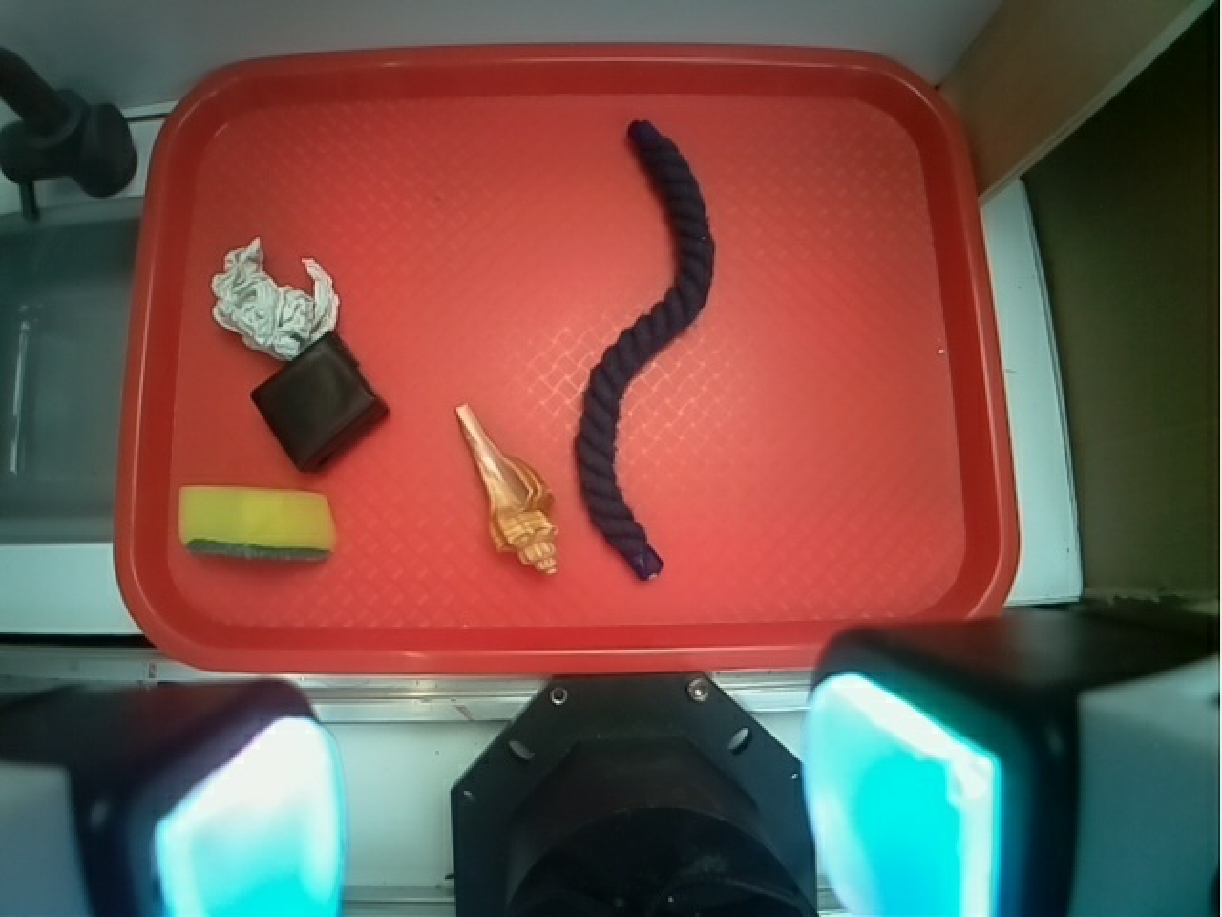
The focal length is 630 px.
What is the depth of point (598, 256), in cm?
30.2
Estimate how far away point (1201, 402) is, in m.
0.227
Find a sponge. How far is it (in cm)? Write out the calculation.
Position in the image: (252, 524)
Edge pixels: (180, 520), (335, 527)
Size in pixels = √((335 - 180)² + (527 - 520)²) = 155 px
Real size ≈ 6.4 cm
Depth = focal length × real size / size in pixels = 630 × 6.4 / 155 = 26.0 cm
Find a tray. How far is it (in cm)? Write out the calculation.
Position in the image: (816, 447)
Edge pixels: (129, 366), (996, 353)
Size in pixels = √((996 - 129)² + (366 - 353)²) = 867 px
Real size ≈ 40.5 cm
Depth = focal length × real size / size in pixels = 630 × 40.5 / 867 = 29.4 cm
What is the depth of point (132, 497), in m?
0.274
